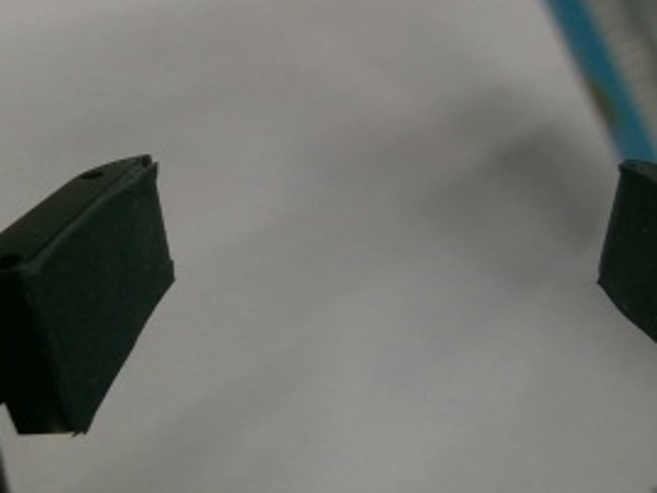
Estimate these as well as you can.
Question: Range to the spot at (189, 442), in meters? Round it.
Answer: Its depth is about 0.16 m.

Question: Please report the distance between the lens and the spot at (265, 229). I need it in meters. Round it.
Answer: It's 0.21 m away.

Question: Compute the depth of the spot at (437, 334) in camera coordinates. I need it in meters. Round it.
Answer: The camera is 0.21 m from the spot at (437, 334).

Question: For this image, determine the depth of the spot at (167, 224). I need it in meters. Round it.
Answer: 0.19 m or so.

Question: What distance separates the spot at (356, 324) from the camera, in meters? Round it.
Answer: Somewhere near 0.20 m.

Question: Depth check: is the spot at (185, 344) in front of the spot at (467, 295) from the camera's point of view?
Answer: Yes

